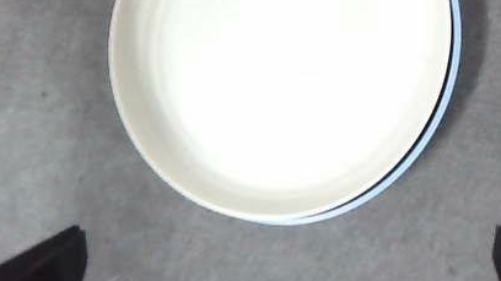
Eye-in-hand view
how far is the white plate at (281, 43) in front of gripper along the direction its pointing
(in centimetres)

23.0 cm

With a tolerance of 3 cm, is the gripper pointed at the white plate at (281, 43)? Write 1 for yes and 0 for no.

1

